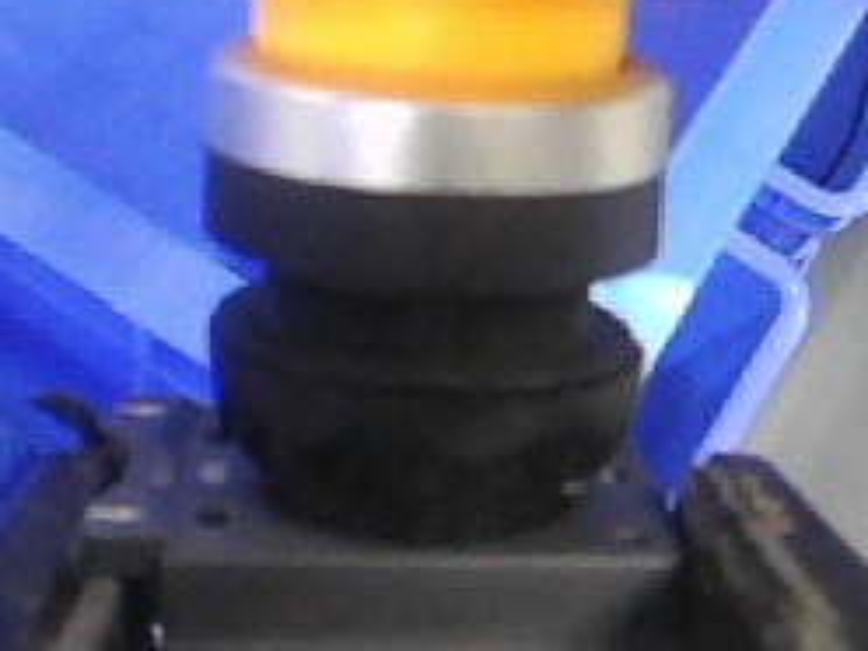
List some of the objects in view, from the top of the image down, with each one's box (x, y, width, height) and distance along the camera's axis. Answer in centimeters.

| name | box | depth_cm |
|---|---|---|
| black plastic part | [206, 154, 456, 140] | 10.3 |
| black plastic part | [210, 276, 430, 270] | 10.3 |

